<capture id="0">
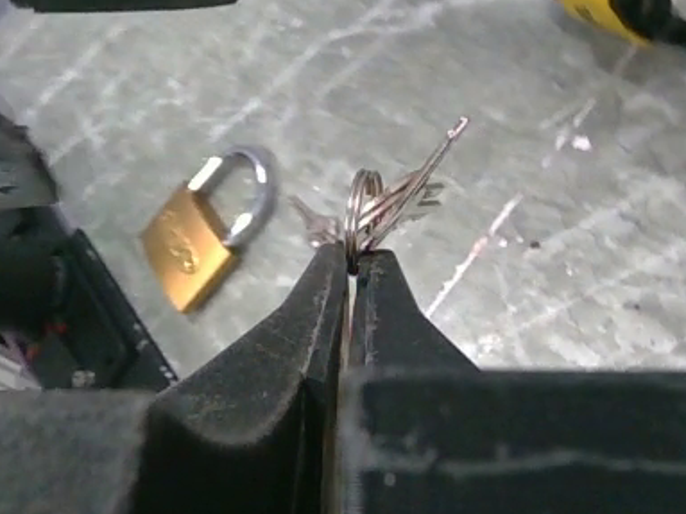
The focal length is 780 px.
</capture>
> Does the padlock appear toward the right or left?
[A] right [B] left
[B] left
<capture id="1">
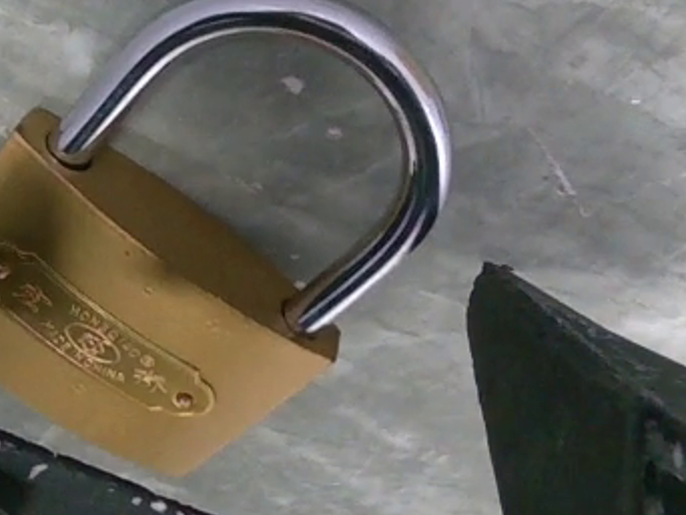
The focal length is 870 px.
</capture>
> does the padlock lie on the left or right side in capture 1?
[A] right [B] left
[B] left
